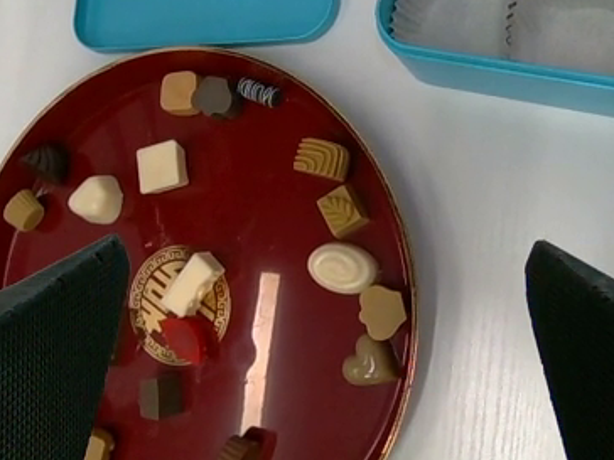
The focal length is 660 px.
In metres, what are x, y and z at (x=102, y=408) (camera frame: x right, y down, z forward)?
(-0.125, 0.109, 0.419)

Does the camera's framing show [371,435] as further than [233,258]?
No

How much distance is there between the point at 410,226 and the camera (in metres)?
0.353

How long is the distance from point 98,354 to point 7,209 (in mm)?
338

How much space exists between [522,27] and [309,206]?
5.80 inches

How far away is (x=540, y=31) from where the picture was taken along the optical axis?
1.070 ft

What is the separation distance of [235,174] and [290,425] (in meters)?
0.145

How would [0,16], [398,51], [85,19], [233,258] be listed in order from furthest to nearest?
[0,16]
[85,19]
[233,258]
[398,51]

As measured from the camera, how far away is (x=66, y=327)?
120 millimetres

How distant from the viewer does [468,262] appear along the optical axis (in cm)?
34.0

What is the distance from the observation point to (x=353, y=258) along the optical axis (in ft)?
1.140

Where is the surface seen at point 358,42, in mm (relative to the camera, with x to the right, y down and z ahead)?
(29, -107, 369)

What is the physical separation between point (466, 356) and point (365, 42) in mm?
180

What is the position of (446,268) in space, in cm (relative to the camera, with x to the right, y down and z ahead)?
(7.3, 2.0, 34.4)

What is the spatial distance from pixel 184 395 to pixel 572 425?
30.5cm

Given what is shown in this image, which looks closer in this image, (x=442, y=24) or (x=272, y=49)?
(x=442, y=24)

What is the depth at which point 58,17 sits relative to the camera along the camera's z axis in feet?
1.504

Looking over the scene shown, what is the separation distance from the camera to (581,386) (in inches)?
4.64

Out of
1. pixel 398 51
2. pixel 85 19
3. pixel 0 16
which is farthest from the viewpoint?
pixel 0 16

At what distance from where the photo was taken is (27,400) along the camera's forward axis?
106mm

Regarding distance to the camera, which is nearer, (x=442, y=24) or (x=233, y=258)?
(x=442, y=24)

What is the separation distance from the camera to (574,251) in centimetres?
32.0

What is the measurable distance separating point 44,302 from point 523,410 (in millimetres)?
273
